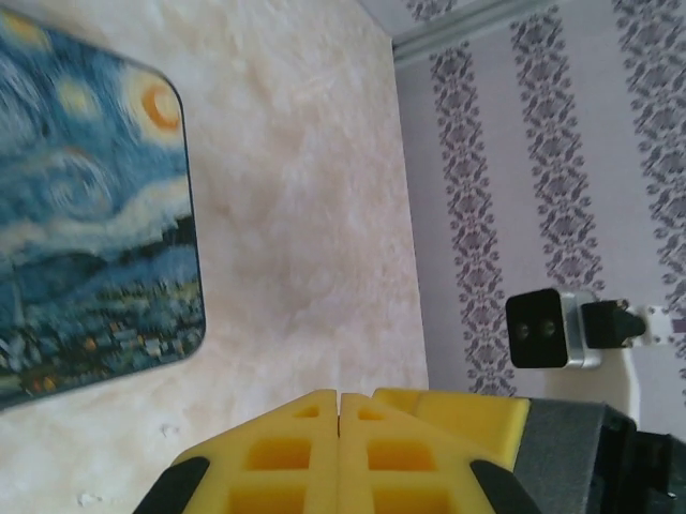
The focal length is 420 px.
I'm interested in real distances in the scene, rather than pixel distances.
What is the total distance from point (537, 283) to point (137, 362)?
591 millimetres

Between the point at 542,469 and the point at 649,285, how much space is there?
1.745ft

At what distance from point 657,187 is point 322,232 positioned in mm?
459

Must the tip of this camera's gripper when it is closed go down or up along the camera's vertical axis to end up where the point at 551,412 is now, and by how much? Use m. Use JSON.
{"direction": "down", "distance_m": 0.020}

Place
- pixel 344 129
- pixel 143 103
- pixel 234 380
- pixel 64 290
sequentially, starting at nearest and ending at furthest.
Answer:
pixel 64 290, pixel 143 103, pixel 234 380, pixel 344 129

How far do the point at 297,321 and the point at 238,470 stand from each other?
31.1 centimetres

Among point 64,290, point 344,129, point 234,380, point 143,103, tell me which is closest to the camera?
point 64,290

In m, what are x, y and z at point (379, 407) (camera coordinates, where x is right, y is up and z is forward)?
(0.009, -0.029, 0.082)

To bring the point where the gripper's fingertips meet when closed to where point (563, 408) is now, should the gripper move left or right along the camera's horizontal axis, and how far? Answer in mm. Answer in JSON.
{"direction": "right", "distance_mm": 80}

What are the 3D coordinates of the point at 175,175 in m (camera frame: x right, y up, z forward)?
(-0.072, 0.038, 0.187)

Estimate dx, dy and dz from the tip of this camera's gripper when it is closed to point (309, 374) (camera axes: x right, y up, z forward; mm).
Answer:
(-24, -67, 281)

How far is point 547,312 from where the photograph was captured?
0.715ft

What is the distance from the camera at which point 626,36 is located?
575 millimetres

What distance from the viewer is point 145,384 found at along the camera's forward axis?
0.793 feet

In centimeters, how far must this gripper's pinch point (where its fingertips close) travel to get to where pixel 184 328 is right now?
11.0

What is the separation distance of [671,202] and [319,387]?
1.677 feet

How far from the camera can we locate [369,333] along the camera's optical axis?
481 mm

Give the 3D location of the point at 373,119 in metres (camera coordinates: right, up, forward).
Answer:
(0.051, 0.192, 0.573)

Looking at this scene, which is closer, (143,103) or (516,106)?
(143,103)

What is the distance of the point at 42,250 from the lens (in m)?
0.137

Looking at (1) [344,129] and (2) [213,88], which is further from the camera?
(1) [344,129]

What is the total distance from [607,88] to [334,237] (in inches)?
18.12

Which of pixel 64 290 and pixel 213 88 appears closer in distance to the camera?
pixel 64 290

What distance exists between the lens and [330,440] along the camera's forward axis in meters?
0.069

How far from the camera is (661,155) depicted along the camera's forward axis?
547mm

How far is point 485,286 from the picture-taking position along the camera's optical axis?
2.159 feet

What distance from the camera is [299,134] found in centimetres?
41.5
